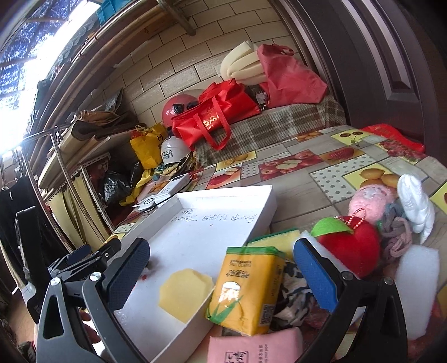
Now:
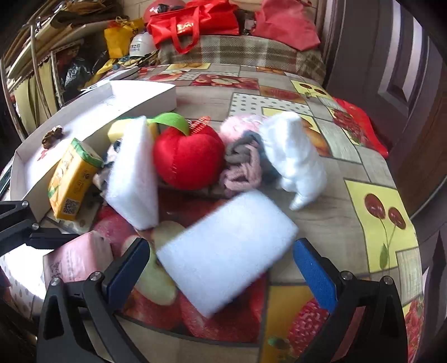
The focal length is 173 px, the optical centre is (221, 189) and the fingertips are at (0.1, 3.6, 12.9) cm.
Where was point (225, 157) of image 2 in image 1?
[385, 235]
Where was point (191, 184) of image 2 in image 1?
[372, 269]
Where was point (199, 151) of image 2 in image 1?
[373, 240]
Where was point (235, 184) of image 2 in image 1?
[400, 251]
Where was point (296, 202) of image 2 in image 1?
[425, 235]
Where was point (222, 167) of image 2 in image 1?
[381, 245]
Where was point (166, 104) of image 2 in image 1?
[269, 208]
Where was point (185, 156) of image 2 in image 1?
[367, 250]
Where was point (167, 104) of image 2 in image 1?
[270, 207]
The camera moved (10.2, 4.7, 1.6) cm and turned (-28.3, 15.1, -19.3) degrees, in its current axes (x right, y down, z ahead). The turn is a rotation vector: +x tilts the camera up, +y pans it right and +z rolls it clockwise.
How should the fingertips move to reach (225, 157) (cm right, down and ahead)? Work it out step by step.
In image 1: (385, 235)
Lens distortion: too large to triangulate
Depth by eye ≈ 13.8 cm
Right of the camera = (x - centre x) * depth / focal length = (225 - 221) * 13.8 / 173 = 0.3 cm
Down from the camera = (y - centre y) * depth / focal length = (157 - 189) * 13.8 / 173 = -2.6 cm
Offset = (right, down, depth) - fingertips = (0.3, -2.6, 13.8) - (0.1, 3.6, 12.9) = (0.2, -6.2, 0.9) cm
Between the fingers? no
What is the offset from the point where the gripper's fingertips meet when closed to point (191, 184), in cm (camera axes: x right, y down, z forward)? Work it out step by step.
In image 1: (372, 269)
Lens distortion: too large to triangulate
Depth by eye ≈ 13.3 cm
Right of the camera = (x - centre x) * depth / focal length = (191 - 221) * 13.3 / 173 = -2.3 cm
Down from the camera = (y - centre y) * depth / focal length = (184 - 189) * 13.3 / 173 = -0.4 cm
Offset = (right, down, depth) - fingertips = (-2.3, -0.4, 13.3) - (0.1, 3.6, 12.9) = (-2.4, -4.0, 0.4) cm
Between the fingers? no
